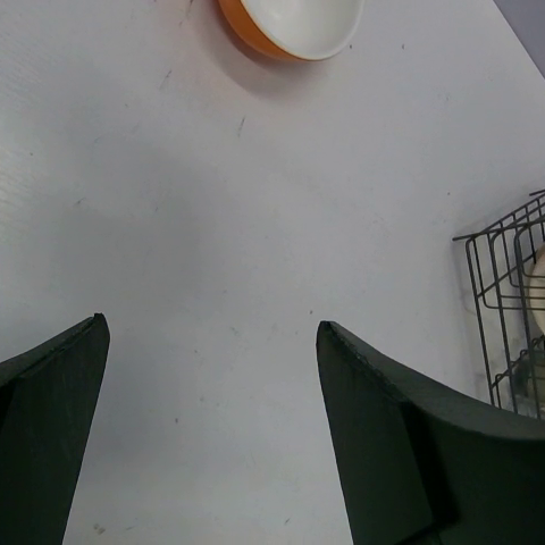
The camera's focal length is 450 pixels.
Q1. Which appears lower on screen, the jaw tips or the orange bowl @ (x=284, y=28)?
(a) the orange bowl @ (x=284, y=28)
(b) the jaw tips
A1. (b)

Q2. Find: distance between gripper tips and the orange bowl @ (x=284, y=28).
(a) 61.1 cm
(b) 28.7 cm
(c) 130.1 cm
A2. (b)

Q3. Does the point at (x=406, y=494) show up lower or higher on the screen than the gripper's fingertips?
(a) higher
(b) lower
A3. (b)

